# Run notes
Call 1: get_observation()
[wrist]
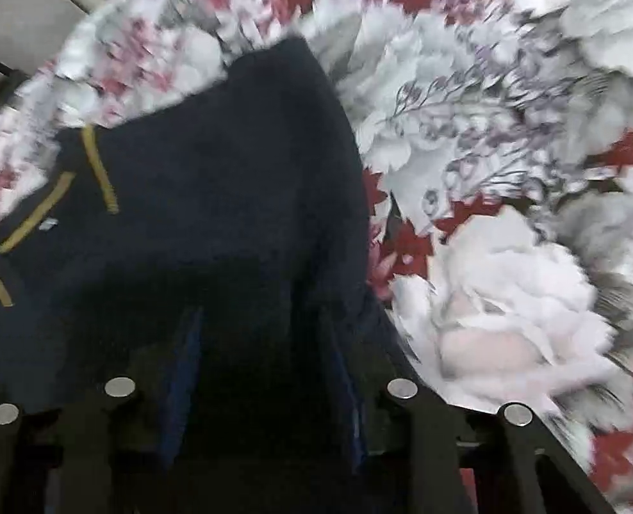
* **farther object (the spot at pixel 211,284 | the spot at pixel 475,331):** spot at pixel 211,284
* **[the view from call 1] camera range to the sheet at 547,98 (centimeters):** 11.6
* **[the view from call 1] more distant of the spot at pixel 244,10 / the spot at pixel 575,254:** spot at pixel 244,10
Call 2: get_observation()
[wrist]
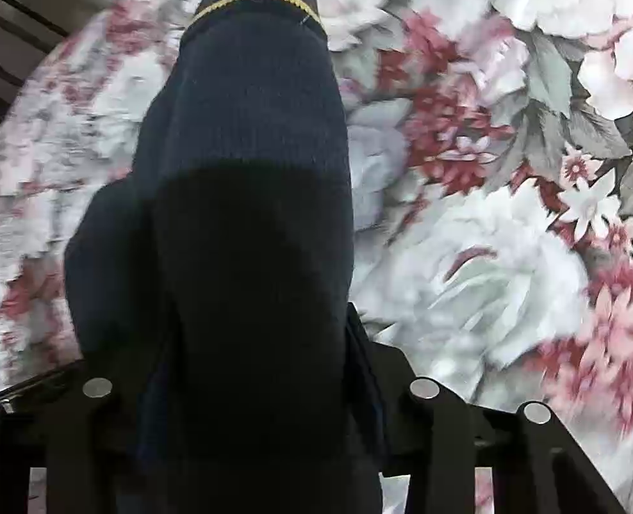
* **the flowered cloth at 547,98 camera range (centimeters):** 14.0
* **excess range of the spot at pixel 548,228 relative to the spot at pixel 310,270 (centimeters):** 3.9
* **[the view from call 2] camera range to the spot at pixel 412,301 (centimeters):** 15.9
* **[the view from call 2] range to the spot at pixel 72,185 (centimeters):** 30.3
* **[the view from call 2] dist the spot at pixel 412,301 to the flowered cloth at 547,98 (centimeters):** 10.5
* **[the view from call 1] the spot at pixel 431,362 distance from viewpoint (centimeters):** 12.4
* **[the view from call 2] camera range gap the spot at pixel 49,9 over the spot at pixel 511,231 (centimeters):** 55.9
